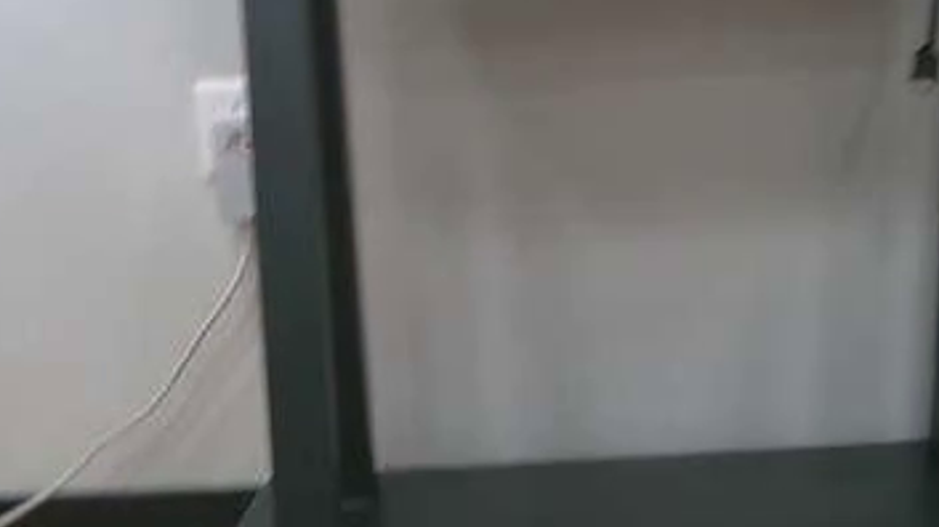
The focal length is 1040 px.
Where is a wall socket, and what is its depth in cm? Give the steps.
Position in the image: (219, 97)
Edges: (217, 79), (232, 222)
Apparent span = sqrt((232 - 217)^2 + (222 - 79)^2) = 144 px
Actual span: about 12.5 cm
Distance = focal length * actual span / apparent span = 1040 * 12.5 / 144 = 90.3 cm
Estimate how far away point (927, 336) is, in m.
0.97
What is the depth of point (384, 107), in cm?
91.1
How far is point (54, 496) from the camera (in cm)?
99.9
